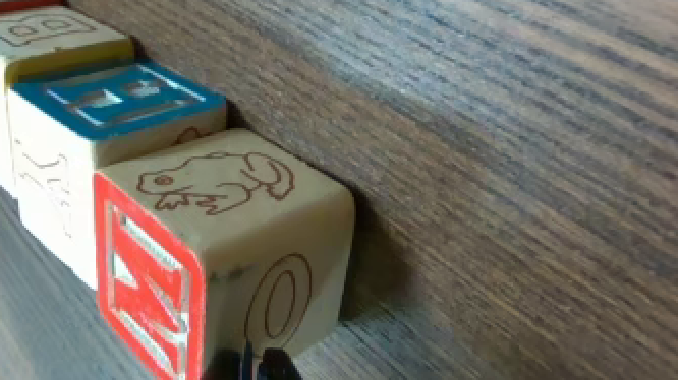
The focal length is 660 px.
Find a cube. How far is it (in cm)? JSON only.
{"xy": [224, 222], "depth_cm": 9.5}
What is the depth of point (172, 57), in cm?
13.2
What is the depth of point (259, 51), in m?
0.113
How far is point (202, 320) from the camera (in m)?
0.091
